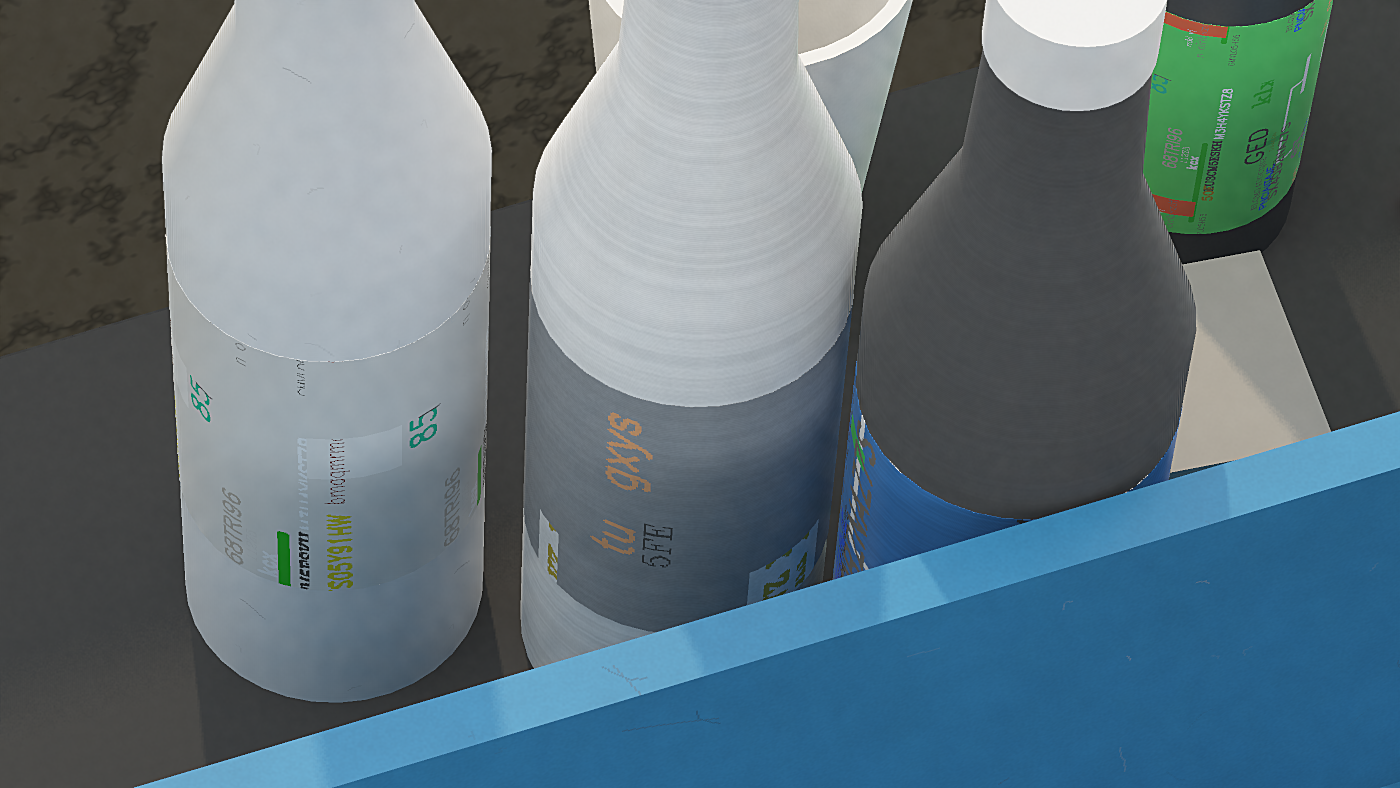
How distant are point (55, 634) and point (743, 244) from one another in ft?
0.665

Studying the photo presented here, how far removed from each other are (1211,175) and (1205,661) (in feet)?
0.491

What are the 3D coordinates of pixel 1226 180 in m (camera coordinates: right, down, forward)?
(0.109, -0.044, 1.183)

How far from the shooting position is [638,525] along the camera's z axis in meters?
1.075

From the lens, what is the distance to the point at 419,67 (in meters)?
1.013

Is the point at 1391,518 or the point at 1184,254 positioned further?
the point at 1184,254

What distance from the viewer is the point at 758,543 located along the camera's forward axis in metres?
1.084

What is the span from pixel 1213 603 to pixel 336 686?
18.7cm

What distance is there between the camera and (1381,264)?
1213 millimetres

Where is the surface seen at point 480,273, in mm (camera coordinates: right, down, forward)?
(-41, -22, 1057)

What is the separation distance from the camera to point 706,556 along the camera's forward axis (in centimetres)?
108.2

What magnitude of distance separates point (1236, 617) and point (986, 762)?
5.4cm

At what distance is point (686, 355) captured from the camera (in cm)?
102.9

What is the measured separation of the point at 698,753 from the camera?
40.26 inches

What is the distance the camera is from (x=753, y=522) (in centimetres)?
107.7

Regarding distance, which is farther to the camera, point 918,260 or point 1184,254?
point 1184,254

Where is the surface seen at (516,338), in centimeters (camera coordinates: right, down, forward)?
(-3.8, -1.2, 119.2)

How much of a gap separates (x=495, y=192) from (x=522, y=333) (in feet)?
1.552

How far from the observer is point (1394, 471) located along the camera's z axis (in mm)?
1035

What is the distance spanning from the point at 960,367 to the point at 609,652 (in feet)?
0.261
